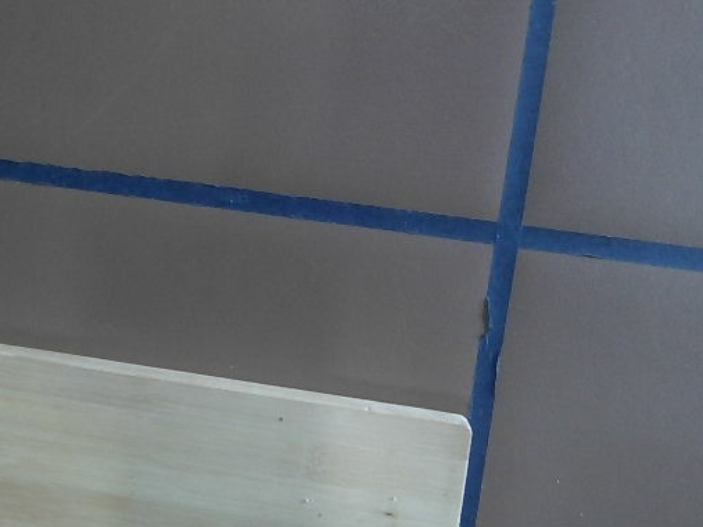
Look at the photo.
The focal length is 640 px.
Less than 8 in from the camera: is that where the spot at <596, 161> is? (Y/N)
N
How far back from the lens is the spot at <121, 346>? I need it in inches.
around 11.5 in
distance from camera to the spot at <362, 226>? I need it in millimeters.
around 286 mm
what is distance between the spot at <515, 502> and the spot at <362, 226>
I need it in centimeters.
around 14.1 cm
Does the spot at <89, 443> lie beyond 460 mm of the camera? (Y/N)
N
